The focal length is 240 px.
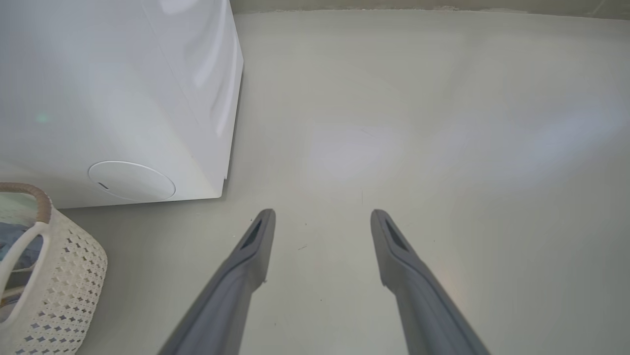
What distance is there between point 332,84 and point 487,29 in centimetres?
56.6

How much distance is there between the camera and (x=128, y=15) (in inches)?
7.11

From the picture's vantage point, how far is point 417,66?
0.62 metres

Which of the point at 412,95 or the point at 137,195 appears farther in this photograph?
the point at 412,95

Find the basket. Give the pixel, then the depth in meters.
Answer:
(64, 280), 0.262 meters

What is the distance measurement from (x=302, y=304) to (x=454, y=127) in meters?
0.44

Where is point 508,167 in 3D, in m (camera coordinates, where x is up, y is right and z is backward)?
(0.014, 0.356, -0.435)

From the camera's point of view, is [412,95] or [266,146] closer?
[266,146]

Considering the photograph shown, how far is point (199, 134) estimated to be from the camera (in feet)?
1.02

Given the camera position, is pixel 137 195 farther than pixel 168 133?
Yes

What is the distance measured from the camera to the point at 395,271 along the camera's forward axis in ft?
0.25

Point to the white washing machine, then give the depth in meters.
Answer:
(123, 88), 0.210 meters

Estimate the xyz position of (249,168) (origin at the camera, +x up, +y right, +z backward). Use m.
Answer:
(0.013, -0.114, -0.440)

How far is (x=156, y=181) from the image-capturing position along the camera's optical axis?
1.087 ft

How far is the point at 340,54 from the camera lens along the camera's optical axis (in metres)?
0.65

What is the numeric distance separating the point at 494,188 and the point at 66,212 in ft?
2.36

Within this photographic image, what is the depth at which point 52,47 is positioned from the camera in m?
0.17

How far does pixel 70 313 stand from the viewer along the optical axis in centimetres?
26.8

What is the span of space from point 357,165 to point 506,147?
0.30 m
